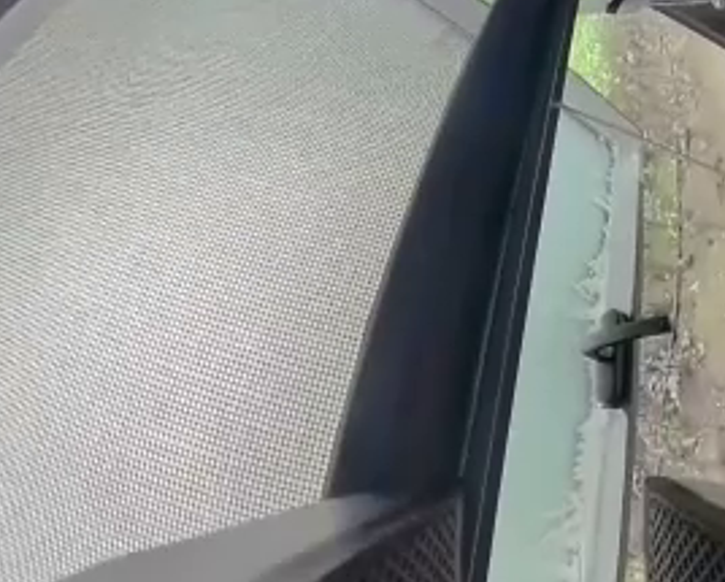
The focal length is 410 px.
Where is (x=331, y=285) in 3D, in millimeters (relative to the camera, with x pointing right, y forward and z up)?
(-27, 379, 5)

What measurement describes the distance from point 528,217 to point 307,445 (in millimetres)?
275

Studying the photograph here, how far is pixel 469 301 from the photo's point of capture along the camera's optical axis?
129mm

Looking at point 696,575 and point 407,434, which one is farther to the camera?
point 407,434

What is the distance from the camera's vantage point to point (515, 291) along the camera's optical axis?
0.414 feet

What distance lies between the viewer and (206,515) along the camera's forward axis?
308 mm

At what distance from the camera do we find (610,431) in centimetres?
38.9

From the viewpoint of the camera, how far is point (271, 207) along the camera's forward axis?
15.02 inches

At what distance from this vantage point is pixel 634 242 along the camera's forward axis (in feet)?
1.504

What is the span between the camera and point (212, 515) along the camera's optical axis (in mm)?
309

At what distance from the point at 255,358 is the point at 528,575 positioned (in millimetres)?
334

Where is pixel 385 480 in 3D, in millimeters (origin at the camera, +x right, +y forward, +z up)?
(4, 116, -54)

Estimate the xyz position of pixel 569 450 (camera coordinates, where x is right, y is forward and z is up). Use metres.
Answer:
(0.215, 0.397, -0.184)

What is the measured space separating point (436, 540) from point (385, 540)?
0.023 m

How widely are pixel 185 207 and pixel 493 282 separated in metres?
0.305

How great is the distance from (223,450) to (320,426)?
77 mm

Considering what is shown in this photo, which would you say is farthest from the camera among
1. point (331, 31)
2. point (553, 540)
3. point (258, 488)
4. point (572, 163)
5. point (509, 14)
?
point (572, 163)

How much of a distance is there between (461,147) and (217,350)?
26.6 cm

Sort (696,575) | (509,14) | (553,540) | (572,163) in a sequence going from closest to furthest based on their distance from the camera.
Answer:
(696,575)
(509,14)
(553,540)
(572,163)

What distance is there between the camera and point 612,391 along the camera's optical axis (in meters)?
0.399

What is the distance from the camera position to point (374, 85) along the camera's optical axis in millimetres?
450

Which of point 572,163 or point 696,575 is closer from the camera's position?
point 696,575
